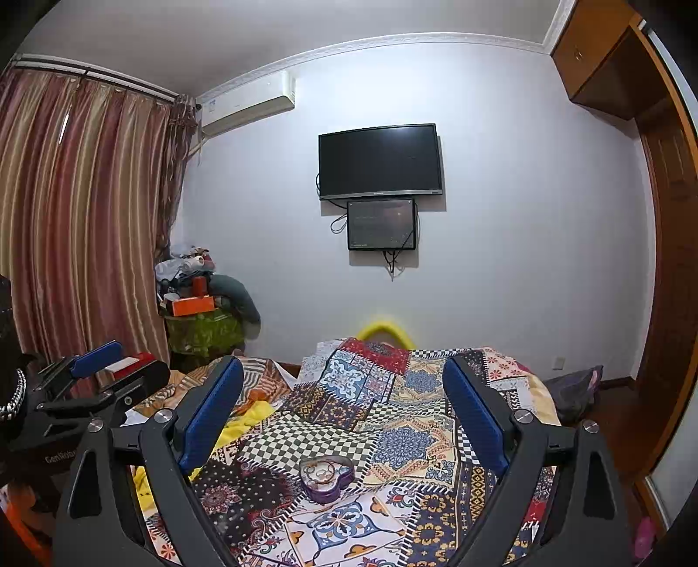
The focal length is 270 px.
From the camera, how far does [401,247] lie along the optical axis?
1.450m

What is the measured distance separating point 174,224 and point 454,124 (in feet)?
7.425

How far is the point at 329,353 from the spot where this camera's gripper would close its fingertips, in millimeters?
765

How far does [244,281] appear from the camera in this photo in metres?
1.892

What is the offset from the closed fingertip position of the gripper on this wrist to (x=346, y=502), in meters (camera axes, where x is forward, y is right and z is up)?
(0.198, 0.009, -0.301)

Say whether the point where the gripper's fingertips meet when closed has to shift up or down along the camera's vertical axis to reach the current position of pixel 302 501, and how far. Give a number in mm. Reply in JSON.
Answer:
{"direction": "down", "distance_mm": 318}

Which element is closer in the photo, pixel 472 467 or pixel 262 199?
pixel 472 467

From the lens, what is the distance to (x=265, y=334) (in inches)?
75.25

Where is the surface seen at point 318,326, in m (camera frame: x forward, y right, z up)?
(1.762, -0.140, -0.248)

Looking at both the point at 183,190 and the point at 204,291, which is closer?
the point at 204,291

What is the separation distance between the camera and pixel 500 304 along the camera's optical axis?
137.8 cm

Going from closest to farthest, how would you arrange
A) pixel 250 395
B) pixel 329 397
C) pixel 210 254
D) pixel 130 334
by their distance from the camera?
pixel 329 397 < pixel 250 395 < pixel 130 334 < pixel 210 254

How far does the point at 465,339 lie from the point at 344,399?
1067 millimetres

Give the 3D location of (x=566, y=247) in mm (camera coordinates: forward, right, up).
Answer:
(1179, 1352, 244)

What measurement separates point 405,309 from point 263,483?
1.323m

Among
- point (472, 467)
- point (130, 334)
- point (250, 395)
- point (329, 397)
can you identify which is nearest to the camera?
point (472, 467)

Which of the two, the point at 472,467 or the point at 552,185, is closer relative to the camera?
the point at 472,467

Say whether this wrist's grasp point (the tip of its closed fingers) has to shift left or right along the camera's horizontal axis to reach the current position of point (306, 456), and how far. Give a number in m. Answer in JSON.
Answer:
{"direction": "left", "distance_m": 0.068}

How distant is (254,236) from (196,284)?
0.540 meters

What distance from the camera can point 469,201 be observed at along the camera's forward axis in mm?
1354

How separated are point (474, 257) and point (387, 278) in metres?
0.533

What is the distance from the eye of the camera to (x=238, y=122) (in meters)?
1.742

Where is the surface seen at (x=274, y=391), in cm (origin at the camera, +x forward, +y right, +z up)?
(108.6, -28.2, -44.4)

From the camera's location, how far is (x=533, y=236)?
1252mm

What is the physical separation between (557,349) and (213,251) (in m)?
2.579

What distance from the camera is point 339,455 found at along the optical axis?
432mm

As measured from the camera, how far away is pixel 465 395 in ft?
0.327
